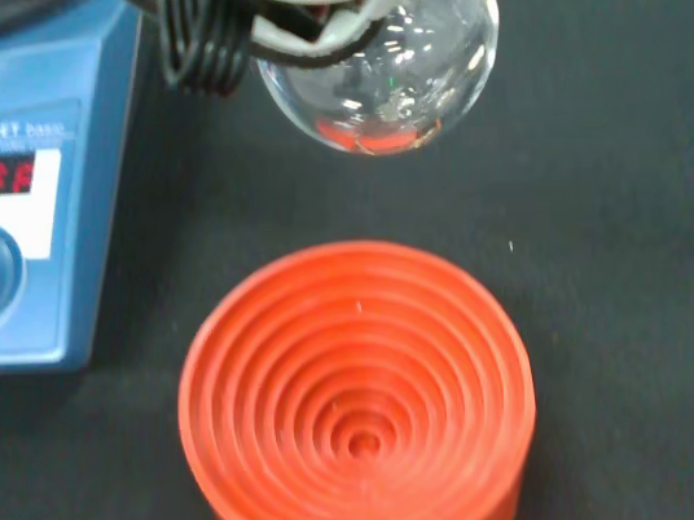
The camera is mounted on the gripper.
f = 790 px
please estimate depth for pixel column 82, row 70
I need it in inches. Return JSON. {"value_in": 11.7}
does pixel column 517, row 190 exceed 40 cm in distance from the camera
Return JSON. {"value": false}
